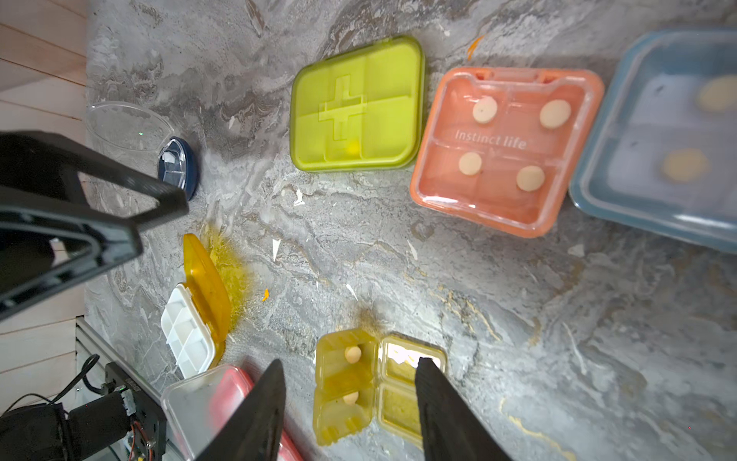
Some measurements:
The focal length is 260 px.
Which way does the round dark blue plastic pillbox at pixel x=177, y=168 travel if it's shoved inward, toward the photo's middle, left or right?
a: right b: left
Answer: a
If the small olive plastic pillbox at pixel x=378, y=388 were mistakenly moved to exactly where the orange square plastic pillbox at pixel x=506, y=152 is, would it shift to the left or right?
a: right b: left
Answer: a
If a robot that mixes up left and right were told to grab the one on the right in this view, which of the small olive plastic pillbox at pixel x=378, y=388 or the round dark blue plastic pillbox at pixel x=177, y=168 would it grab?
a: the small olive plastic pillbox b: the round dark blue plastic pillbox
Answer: b
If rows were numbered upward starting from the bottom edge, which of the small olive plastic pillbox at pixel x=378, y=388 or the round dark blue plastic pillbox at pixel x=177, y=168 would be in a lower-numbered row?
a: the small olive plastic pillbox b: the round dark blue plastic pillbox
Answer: a
